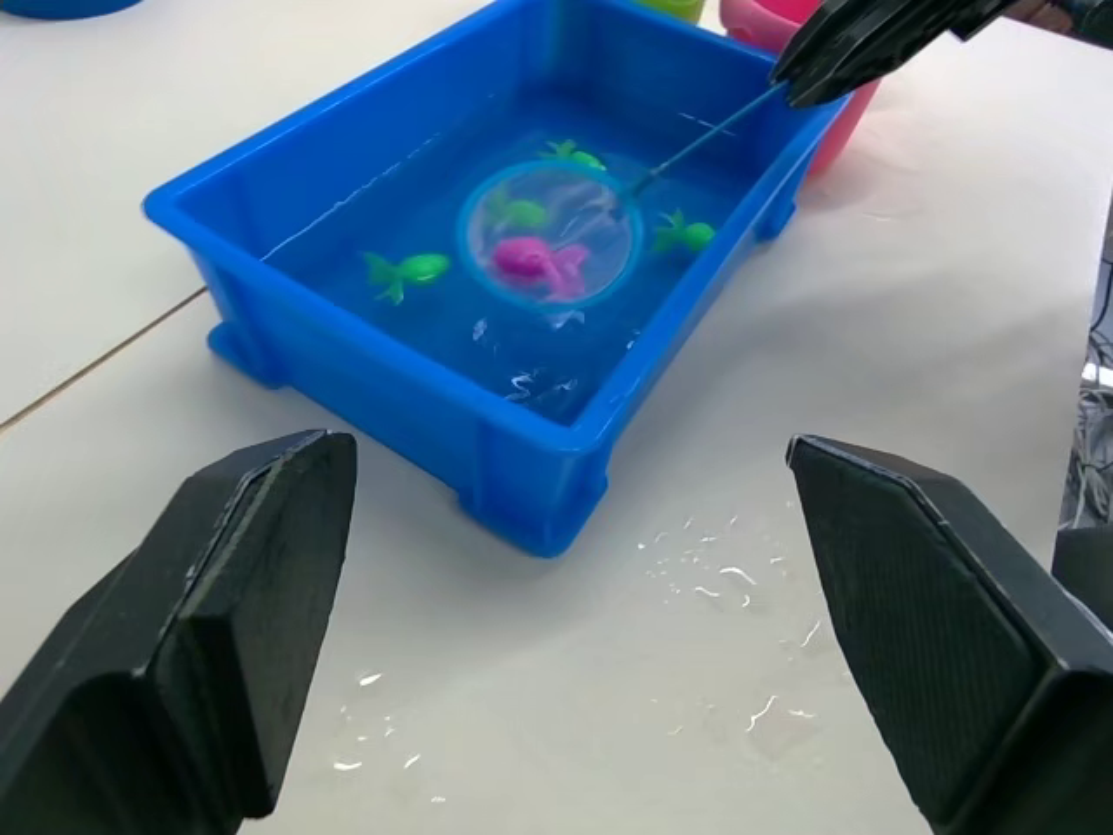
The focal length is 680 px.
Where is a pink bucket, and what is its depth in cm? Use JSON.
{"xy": [762, 25], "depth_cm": 35.1}
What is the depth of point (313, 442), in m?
0.083
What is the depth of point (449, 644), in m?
0.226
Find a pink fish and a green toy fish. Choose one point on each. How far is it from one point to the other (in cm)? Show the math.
Pink fish: pixel (527, 261), depth ≈ 27.8 cm
Green toy fish: pixel (562, 148), depth ≈ 38.1 cm
Offset in the image plane ≈ 9.0 cm
Depth offset = 38.1 - 27.8 = 10.3 cm
Total distance = √(offset in the image plane² + depth offset²) = √(9.0² + 10.3²) = 13.7 cm
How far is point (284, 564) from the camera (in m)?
0.069
